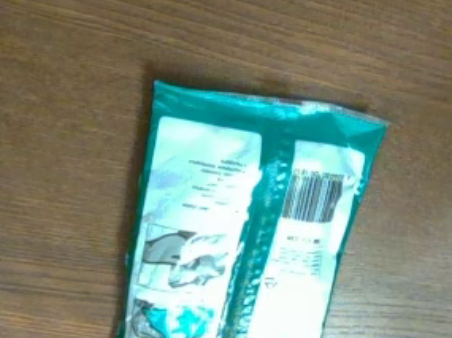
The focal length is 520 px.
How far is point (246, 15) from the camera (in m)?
0.30
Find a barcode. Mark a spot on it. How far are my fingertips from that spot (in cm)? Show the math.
Where the fingertips would meet: pixel (202, 296), depth ≈ 9.5 cm
Barcode: pixel (316, 188), depth ≈ 30.7 cm
Forward = object depth − fingertip depth = 30.7 − 9.5 = 21.2 cm
Right of the fingertips ≈ 6.6 cm
Down from the fingertips ≈ 1.0 cm
Distance = √(forward² + right² + down²) = √(21.2² + 6.6² + 1.0²) = 22.2 cm
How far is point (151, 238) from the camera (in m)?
0.30
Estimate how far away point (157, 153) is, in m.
0.29
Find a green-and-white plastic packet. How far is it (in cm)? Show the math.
Position in the image: (259, 161)
Opposite edges: (136, 235), (337, 270)
Span in the image = √((337 − 136)² + (270 − 235)²) = 204 px
True span ≈ 12.8 cm
Distance = focal length × true span ÷ span in the image = 520 × 12.8 ÷ 204 = 32.6 cm
